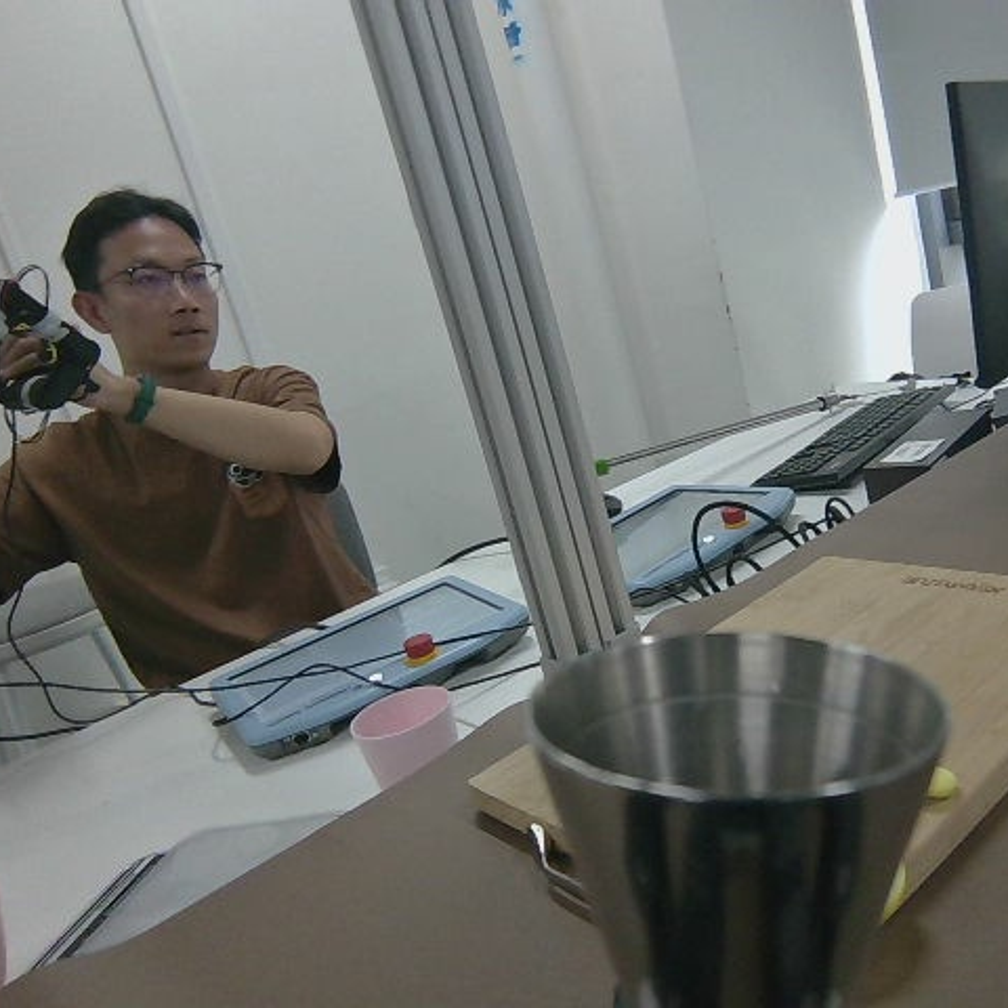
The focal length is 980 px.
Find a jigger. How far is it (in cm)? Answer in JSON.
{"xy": [706, 828], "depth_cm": 21.5}
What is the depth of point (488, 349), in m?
0.57
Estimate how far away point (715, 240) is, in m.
2.49
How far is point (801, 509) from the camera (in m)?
1.24
